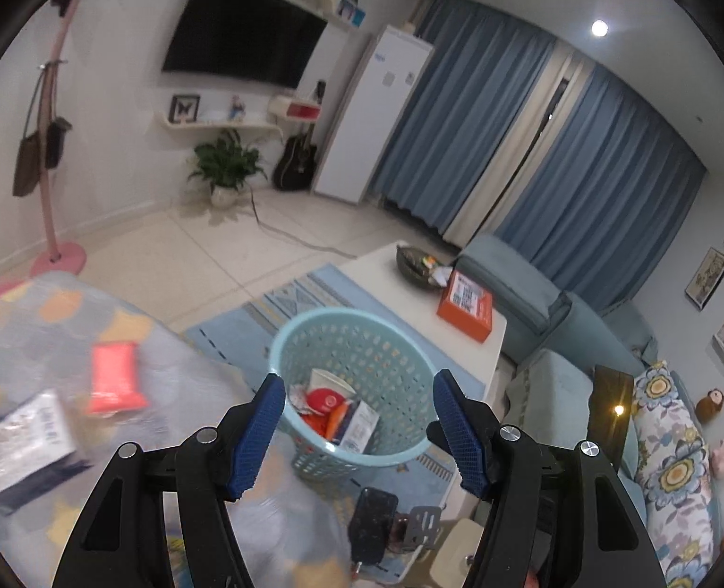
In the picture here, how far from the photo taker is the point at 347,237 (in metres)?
2.13

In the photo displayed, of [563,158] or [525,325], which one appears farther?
[563,158]

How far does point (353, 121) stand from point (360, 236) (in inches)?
38.89

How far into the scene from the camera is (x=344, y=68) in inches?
77.00

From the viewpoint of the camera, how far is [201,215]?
1611 millimetres

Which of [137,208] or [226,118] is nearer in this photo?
[137,208]

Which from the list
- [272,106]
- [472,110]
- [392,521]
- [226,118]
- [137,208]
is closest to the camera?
[392,521]

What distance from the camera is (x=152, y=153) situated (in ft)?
3.91

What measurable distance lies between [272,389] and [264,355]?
573 millimetres

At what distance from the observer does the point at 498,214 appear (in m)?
2.31

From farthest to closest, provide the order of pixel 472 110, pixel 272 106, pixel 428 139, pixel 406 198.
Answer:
pixel 406 198, pixel 428 139, pixel 472 110, pixel 272 106

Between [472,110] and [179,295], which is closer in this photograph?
[179,295]

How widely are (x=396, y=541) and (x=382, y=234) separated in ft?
7.33

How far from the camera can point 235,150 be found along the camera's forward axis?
1559 mm

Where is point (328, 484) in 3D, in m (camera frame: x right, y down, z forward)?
(-0.063, 0.358, 0.460)

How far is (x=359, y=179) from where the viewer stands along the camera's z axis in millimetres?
2447

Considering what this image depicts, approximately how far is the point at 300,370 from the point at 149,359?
330 mm

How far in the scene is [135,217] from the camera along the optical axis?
1.32 metres

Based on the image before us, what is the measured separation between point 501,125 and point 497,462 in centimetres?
270.3

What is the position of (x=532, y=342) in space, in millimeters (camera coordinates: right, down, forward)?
(1041, 285, 1539)

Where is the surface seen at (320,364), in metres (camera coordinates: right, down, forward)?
(-0.077, 0.130, 0.523)

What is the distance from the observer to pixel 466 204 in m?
2.40

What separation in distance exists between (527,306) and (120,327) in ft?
5.78
